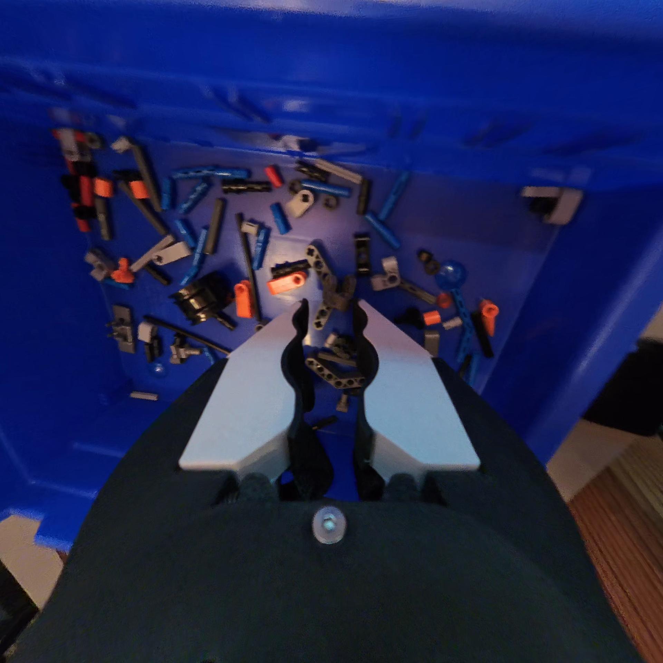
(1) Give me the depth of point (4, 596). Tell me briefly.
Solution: Point (4, 596) appears at a camera distance of 143.9 cm.
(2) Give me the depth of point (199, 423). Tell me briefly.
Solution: Point (199, 423) appears at a camera distance of 7.2 cm.
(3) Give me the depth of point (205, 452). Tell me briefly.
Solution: Point (205, 452) appears at a camera distance of 6.5 cm.
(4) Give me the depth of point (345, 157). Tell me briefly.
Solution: Point (345, 157) appears at a camera distance of 12.3 cm.
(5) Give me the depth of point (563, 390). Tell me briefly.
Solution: Point (563, 390) appears at a camera distance of 12.1 cm.
